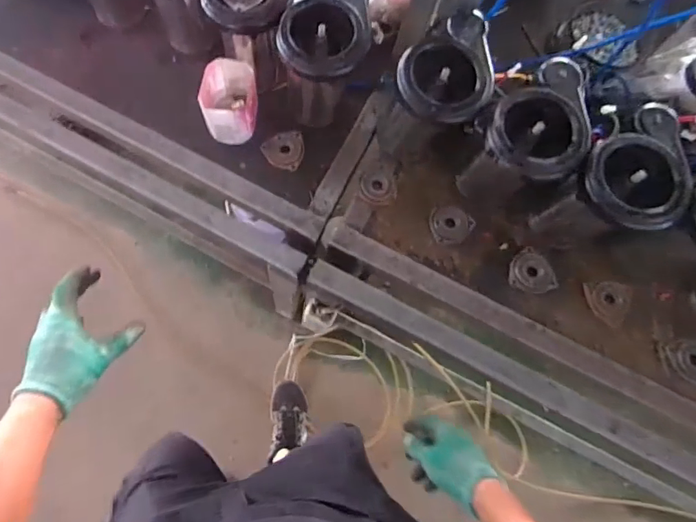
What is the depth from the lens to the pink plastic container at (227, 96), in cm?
71.7
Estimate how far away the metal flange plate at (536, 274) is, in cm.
70.0
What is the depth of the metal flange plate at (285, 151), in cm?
75.5
